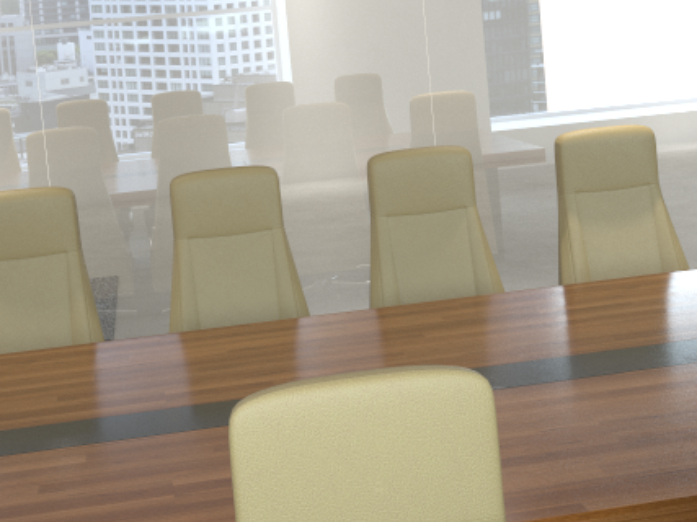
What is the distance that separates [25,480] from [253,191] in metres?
2.25

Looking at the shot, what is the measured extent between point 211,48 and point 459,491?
528 centimetres

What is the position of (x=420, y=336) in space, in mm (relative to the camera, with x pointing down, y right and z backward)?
(249, 239, -4824)

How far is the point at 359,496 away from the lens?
237 centimetres

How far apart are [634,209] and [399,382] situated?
3872mm

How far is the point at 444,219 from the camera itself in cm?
588

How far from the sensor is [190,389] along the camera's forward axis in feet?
14.6

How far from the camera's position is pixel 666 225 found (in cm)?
604

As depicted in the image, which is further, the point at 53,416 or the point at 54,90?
the point at 54,90

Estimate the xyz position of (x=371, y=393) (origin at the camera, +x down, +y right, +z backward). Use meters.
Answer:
(0.21, 0.04, -2.35)

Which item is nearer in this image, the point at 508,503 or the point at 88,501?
the point at 508,503

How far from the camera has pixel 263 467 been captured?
2335 millimetres

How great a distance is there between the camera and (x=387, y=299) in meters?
5.78

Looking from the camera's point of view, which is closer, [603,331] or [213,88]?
[603,331]

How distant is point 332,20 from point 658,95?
1.84m

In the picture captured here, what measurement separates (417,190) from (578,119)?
85.7 inches

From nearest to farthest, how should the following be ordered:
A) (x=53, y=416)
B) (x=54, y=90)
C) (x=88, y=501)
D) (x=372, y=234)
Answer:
1. (x=88, y=501)
2. (x=53, y=416)
3. (x=372, y=234)
4. (x=54, y=90)

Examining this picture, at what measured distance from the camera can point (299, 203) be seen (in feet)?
24.9

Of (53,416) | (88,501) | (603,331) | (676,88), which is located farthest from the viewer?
(676,88)

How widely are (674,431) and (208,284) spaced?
8.41ft

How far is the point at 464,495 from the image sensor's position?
2393 millimetres

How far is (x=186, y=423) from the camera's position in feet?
13.3

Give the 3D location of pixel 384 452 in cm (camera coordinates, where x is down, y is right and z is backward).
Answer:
(31, 6, -236)
